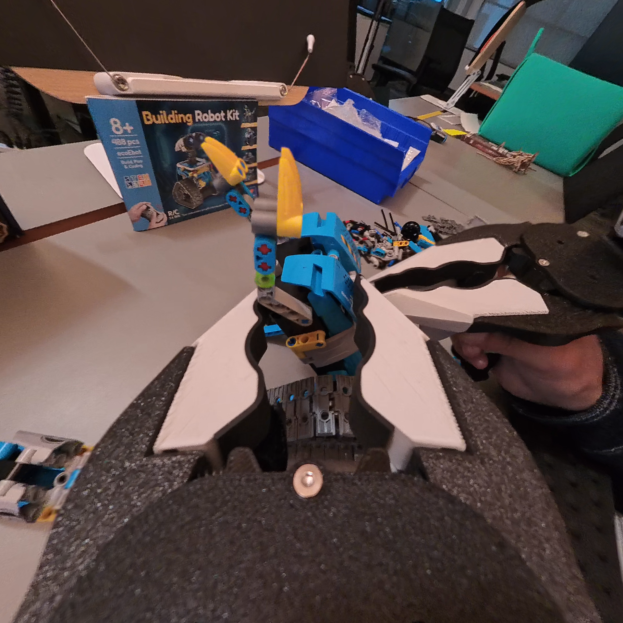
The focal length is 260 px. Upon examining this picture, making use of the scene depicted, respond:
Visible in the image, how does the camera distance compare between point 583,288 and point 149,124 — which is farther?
point 149,124

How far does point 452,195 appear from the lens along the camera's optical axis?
634mm

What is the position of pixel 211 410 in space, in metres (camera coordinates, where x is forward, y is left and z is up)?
(0.069, 0.027, -0.026)

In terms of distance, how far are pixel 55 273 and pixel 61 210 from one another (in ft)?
0.341

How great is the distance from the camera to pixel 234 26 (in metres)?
0.286

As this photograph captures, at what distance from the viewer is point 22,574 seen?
0.144m

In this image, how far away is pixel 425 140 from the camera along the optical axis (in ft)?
1.847

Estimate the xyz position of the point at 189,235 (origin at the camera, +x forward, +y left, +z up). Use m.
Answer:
(0.333, 0.156, 0.097)

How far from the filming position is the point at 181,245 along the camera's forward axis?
32.0 centimetres

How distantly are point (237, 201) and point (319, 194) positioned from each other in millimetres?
364

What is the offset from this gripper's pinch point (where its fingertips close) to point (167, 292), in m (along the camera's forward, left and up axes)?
(0.122, 0.152, 0.005)

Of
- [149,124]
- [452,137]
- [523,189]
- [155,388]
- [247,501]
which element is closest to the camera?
[247,501]

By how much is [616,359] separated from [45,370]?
0.451 m

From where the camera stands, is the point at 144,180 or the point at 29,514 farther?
the point at 144,180

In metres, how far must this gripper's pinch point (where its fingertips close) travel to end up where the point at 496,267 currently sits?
0.119

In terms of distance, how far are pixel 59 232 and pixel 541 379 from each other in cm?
47.1

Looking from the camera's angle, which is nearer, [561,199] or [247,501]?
[247,501]

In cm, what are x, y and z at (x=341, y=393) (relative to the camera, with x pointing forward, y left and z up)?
(16.5, -1.9, -5.2)

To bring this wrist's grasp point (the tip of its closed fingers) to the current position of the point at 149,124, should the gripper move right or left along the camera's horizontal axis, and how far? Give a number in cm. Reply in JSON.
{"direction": "left", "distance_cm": 16.2}

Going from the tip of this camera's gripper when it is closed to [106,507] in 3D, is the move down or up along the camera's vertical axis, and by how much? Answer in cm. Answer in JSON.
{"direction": "down", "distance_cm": 5.3}

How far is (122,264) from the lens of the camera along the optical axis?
0.281 metres

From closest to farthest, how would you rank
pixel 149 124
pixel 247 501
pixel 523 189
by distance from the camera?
pixel 247 501 < pixel 149 124 < pixel 523 189

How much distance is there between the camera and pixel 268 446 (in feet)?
0.616

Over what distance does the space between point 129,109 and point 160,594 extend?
343 millimetres

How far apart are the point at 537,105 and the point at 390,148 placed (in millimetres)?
1016

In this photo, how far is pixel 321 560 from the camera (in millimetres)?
42

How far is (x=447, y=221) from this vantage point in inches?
20.57
